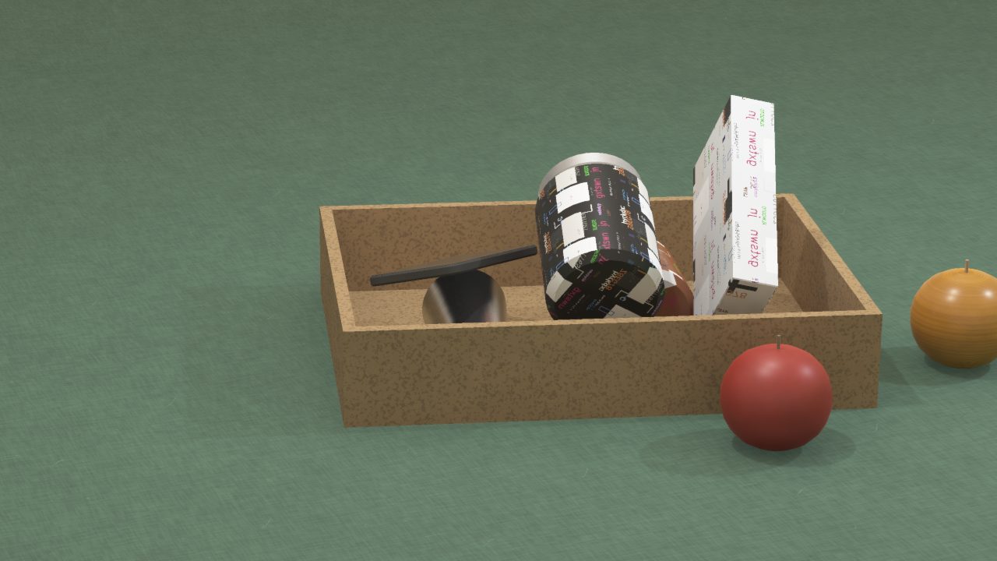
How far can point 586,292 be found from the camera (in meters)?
2.011

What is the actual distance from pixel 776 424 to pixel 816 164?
0.755 metres

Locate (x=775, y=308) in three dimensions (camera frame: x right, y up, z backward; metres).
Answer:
(0.228, -0.023, -2.235)

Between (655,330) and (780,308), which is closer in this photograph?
(655,330)

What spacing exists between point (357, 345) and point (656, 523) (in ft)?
0.902

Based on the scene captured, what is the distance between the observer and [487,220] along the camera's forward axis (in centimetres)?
226.0

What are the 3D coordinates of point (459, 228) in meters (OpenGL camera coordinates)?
(-0.032, 0.043, -2.259)

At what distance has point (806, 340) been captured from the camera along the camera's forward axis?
6.605ft

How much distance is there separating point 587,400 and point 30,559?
448 mm

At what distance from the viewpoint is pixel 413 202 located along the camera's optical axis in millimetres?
2510

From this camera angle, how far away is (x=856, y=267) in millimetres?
2346

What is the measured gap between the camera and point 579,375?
6.564ft

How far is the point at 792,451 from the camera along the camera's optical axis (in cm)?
195.8

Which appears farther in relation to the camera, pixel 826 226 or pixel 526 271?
pixel 826 226

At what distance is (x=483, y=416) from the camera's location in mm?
2003

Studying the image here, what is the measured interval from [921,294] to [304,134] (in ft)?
2.690

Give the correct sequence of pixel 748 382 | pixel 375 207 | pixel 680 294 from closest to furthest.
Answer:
pixel 748 382 < pixel 680 294 < pixel 375 207
